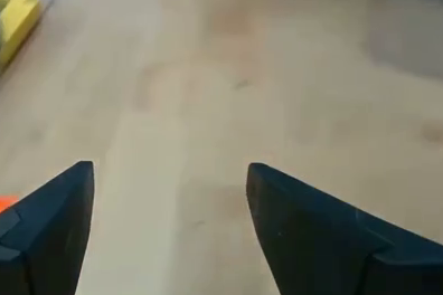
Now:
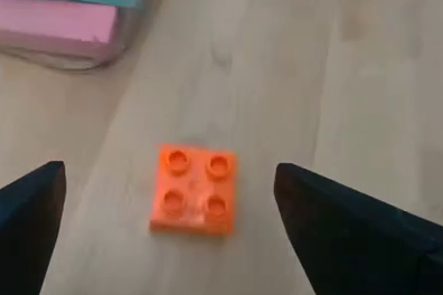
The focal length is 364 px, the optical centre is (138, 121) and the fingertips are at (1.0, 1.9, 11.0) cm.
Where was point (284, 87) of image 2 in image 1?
[83, 148]
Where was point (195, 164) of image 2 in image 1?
out of view
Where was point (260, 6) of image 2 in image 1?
[73, 93]
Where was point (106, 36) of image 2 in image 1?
out of view
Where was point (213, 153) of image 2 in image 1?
out of view
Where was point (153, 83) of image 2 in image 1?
out of view
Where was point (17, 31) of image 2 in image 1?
out of view
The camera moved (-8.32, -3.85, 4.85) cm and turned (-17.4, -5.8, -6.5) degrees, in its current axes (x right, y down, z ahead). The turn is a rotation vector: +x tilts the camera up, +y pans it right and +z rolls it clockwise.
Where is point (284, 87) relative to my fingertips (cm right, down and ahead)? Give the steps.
Match in image 1: (83, 148)
Lens distortion: small
Without the rotation = (83, 148) rotated by (17.4, 5.8, 6.5) degrees = (123, 32)
Disparity in x = 123 - 284 = -161 px
Pixels from centre = 123 - 138 = -15 px
Depth = (focal length * move right - pixels from centre * move ahead) / disparity = (364 * (-8.32) - (-15) * 4.85) / (-161) = (-3028.48 - (-72.75)) / (-161) = -2955.73 / (-161) = 18.4 cm
Right of the camera = (x - centre x) * depth / focal length = (284 - 138) * 18.4 / 364 = 7.4 cm
Down from the camera = (y - centre y) * depth / focal length = (87 - 121) * 18.4 / 364 = -1.7 cm
From the fingertips = (right, down, depth) - fingertips = (7.4, -1.7, 18.4) - (1.0, 1.9, 11.0) = (6.4, -3.6, 7.4) cm
Between the fingers? no
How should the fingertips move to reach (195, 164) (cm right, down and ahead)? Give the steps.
Match in image 1: out of view, so can't triangulate
Depth: about 14.4 cm
Right of the camera = (x - centre x) * depth / focal length = (195 - 138) * 14.4 / 364 = 2.3 cm
Down from the camera = (y - centre y) * depth / focal length = (164 - 121) * 14.4 / 364 = 1.7 cm
From the fingertips = (right, down, depth) - fingertips = (2.3, 1.7, 14.4) - (1.0, 1.9, 11.0) = (1.3, -0.2, 3.4) cm
Between the fingers? no
